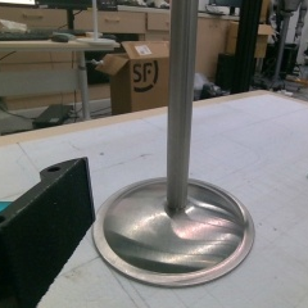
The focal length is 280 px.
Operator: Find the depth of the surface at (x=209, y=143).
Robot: Somewhere near 445 millimeters.
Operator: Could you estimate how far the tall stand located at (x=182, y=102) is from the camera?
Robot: It's 215 millimeters away.
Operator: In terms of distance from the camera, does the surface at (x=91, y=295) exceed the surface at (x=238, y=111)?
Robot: No
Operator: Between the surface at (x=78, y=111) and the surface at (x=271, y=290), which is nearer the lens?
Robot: The nearer one is the surface at (x=271, y=290).
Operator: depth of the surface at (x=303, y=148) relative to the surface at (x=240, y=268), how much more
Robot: The surface at (x=303, y=148) sits 219 millimeters further back.
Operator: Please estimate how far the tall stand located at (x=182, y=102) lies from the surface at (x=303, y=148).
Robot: roughly 317 millimeters
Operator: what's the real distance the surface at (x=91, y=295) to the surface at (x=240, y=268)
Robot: It comes to 113 millimeters.
